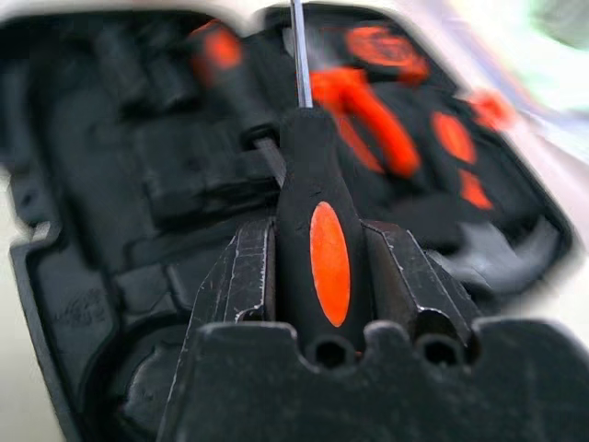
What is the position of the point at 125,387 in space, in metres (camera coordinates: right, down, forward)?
(-0.059, 0.061, 0.130)

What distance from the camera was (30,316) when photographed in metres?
0.124

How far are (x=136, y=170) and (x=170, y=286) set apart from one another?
2.76 inches

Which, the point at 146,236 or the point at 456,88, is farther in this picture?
the point at 456,88

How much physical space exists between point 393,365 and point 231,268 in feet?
0.116

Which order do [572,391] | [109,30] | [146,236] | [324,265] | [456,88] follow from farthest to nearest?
1. [456,88]
2. [109,30]
3. [146,236]
4. [324,265]
5. [572,391]

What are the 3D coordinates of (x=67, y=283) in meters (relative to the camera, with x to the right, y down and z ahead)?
(-0.083, 0.024, 0.136)

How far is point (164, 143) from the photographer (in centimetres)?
18.2

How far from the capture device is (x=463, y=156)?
23.2cm

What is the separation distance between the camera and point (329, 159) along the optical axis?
11.1cm

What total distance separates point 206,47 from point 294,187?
0.510 feet

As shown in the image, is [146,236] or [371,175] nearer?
[146,236]

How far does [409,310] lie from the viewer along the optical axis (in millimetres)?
64

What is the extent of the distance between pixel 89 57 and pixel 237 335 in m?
0.212

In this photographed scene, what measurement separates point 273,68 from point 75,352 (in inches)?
7.28

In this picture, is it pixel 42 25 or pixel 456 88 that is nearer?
pixel 42 25

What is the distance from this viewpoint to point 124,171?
184 millimetres

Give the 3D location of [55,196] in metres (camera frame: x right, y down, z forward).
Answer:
(-0.096, -0.009, 0.149)

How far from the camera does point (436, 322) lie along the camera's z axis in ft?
0.208

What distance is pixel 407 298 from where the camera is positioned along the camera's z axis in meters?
0.066

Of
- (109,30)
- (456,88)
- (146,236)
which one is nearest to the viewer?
(146,236)

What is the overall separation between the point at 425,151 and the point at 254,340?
0.203m

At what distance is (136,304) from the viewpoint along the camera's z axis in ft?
0.475
